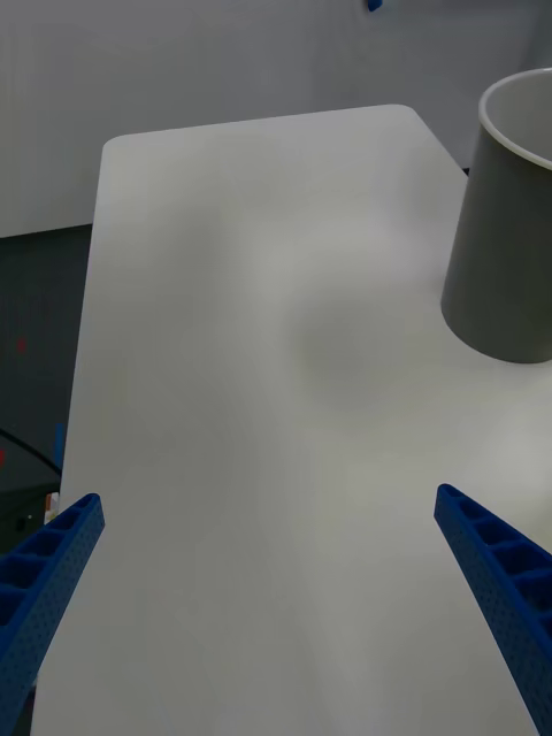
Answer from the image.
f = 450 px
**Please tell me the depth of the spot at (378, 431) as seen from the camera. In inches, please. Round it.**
18 in

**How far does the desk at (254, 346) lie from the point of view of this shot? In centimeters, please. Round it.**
53 cm

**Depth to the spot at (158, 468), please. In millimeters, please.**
429 mm

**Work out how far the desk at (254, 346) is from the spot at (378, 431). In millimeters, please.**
170 mm

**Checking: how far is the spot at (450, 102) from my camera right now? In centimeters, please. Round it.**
183 cm

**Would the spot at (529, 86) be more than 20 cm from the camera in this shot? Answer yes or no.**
yes

